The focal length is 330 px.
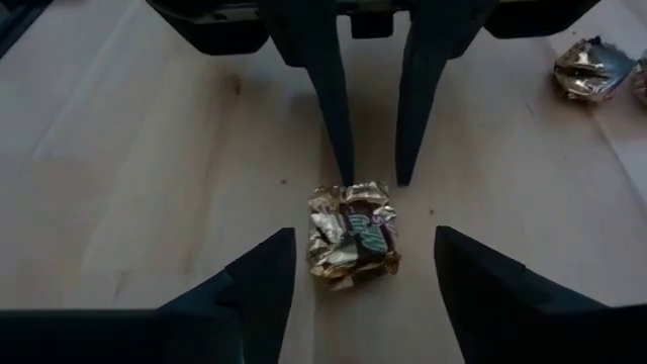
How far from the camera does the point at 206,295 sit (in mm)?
63

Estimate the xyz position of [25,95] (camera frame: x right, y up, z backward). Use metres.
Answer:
(-0.165, 0.048, -0.178)

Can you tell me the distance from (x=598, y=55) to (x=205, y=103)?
0.669 ft

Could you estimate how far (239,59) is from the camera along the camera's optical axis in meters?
0.194

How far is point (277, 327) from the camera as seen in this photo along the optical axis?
8.4cm

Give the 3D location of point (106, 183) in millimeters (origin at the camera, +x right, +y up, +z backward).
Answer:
(-98, 0, -145)

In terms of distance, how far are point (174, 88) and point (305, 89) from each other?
0.239 ft

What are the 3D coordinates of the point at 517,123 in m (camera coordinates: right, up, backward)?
(0.096, 0.030, -0.163)

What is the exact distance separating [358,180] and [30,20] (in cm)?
24.9

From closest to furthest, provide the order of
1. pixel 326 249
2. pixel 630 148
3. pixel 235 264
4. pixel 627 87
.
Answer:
pixel 235 264 → pixel 326 249 → pixel 630 148 → pixel 627 87

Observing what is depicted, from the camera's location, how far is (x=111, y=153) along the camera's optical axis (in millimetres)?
155

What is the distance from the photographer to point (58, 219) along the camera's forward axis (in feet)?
0.444

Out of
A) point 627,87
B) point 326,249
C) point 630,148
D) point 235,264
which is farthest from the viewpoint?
point 627,87

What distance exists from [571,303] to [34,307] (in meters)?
0.160

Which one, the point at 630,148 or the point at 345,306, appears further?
the point at 630,148

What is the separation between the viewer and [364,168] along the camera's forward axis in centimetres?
14.9

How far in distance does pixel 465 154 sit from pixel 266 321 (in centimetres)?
12.0

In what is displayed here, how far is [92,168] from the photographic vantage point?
0.150m

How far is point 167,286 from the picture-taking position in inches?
4.72

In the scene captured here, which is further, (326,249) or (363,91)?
(363,91)

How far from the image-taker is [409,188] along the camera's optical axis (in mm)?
143

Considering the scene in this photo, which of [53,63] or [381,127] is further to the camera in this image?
[53,63]

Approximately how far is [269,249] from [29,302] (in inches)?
3.93
